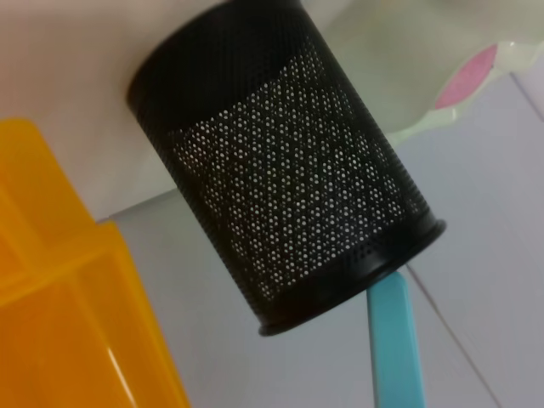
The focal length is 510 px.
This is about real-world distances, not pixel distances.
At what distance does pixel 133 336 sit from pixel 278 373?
0.923 feet

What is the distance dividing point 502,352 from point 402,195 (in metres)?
0.401

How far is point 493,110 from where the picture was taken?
2.234 ft

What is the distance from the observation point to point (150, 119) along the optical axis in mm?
191

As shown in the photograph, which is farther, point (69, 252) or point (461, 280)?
point (461, 280)

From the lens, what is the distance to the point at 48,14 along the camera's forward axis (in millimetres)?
128

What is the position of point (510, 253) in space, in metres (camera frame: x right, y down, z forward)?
(0.258, 0.054, 0.576)

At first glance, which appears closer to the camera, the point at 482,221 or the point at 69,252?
the point at 69,252

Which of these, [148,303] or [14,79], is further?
[14,79]

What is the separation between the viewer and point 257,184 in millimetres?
176

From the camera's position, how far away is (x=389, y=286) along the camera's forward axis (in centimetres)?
16.6

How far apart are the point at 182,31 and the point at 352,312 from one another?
0.309 metres

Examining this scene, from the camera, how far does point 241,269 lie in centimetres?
18.3

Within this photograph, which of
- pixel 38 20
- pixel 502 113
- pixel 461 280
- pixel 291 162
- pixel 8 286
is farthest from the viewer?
pixel 502 113

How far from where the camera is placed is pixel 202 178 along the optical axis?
18.5 cm

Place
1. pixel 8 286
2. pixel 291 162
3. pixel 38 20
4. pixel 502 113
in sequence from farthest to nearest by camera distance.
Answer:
pixel 502 113, pixel 291 162, pixel 38 20, pixel 8 286

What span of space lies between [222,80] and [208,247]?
21.9 cm

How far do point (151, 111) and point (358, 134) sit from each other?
75 mm

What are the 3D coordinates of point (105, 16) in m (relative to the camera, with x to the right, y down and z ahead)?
(-0.047, -0.052, 0.143)

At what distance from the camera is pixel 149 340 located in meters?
0.108

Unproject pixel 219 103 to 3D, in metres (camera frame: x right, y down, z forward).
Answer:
(-0.020, -0.035, 0.178)

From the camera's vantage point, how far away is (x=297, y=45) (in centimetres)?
18.4

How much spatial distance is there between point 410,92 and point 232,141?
100 mm
